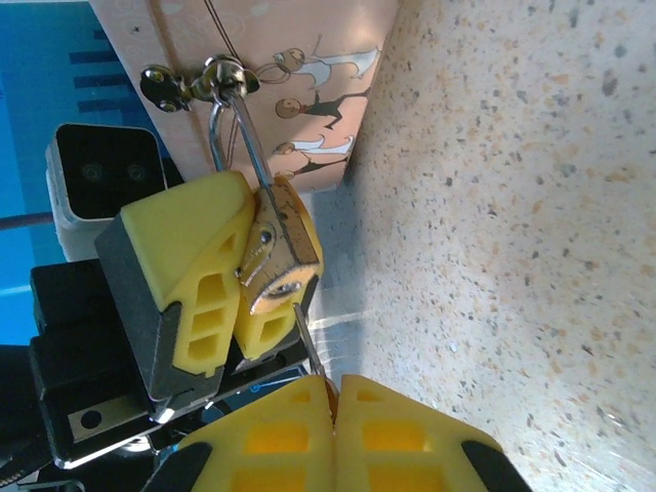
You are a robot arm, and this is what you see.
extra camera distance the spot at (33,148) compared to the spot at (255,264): 0.567 m
